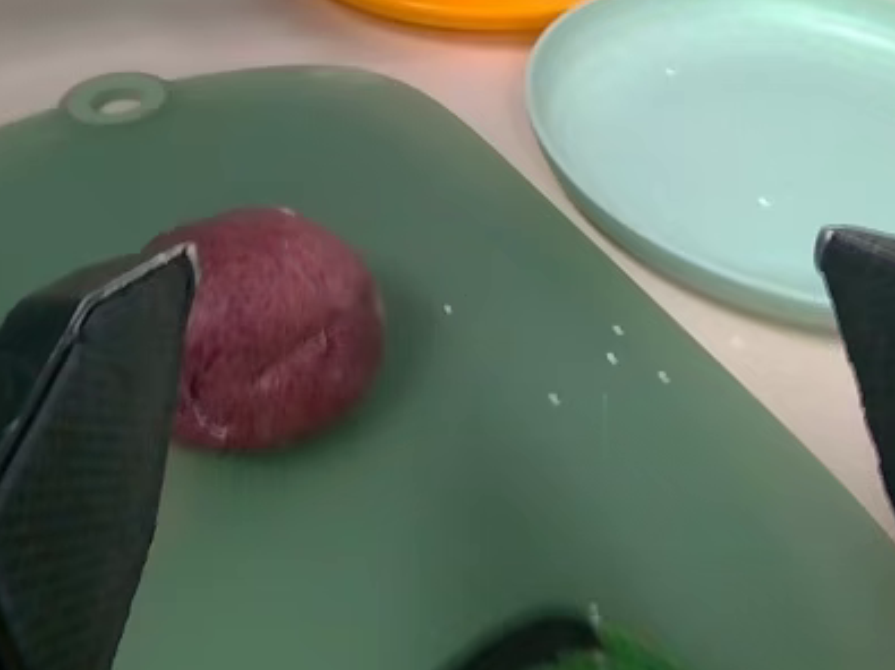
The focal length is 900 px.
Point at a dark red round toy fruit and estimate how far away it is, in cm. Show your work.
Position in the image: (286, 324)
Opposite edges: (257, 210), (287, 441)
Apparent size = √((287 - 257)² + (441 - 210)²) = 233 px
Actual size ≈ 5.1 cm
Depth = focal length · actual size / apparent size = 900 · 5.1 / 233 = 19.7 cm
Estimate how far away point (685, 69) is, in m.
0.35
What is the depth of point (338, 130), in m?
0.31
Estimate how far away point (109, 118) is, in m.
0.31
